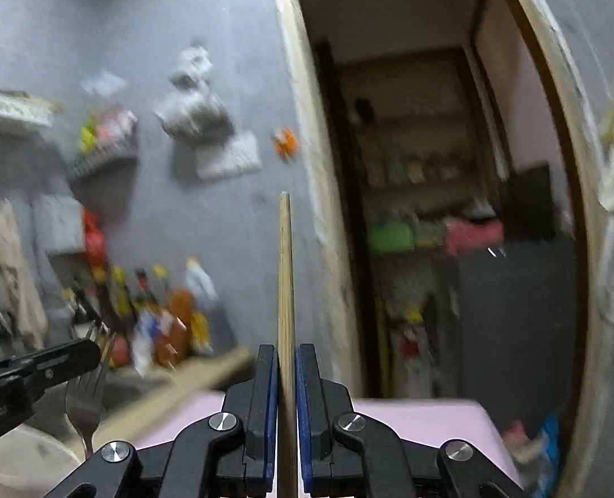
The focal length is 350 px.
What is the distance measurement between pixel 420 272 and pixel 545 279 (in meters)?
1.000

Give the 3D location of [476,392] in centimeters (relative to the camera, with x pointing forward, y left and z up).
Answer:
(104.4, -61.1, -49.6)

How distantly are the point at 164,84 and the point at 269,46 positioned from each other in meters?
0.345

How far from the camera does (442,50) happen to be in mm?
1771

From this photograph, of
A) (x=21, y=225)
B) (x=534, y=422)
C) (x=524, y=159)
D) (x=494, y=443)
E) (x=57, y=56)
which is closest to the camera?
(x=494, y=443)

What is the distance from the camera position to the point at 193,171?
2.908 ft

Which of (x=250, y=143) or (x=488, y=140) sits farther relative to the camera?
(x=488, y=140)

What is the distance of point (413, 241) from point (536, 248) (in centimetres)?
88.9

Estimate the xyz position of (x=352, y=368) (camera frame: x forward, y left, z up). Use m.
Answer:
(0.827, -0.116, -0.297)

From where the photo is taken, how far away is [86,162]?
872 millimetres

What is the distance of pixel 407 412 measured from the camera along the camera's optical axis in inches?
16.88

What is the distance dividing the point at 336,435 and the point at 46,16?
1.427 meters

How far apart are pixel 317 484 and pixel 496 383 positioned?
124.1 cm

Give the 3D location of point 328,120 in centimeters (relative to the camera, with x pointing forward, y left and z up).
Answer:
(97.2, -6.8, 37.8)

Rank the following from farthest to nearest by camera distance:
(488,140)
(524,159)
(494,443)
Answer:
(488,140) → (524,159) → (494,443)

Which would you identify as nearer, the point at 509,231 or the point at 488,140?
the point at 509,231

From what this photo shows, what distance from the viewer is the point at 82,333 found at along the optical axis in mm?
757

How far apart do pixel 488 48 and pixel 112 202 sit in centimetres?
187.2

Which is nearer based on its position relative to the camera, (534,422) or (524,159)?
(534,422)

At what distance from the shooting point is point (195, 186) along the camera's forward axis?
0.886 meters

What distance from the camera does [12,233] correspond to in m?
0.653

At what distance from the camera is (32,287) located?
0.686m

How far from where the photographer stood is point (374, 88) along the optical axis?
1.993 metres
